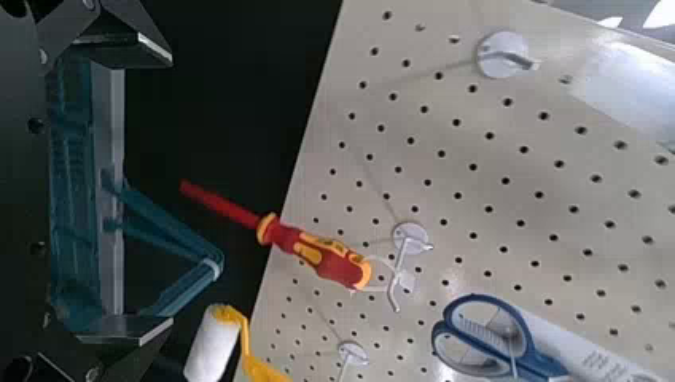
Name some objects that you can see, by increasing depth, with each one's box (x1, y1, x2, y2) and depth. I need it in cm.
1. blue scissors: [431, 294, 573, 382], 24.0 cm
2. white hook: [476, 32, 540, 78], 25.5 cm
3. red yellow screwdriver: [180, 180, 373, 290], 27.3 cm
4. white pegboard: [252, 0, 675, 382], 28.9 cm
5. white hook: [387, 223, 433, 314], 33.0 cm
6. yellow paint roller: [183, 304, 291, 382], 36.4 cm
7. white hook: [338, 341, 369, 382], 40.6 cm

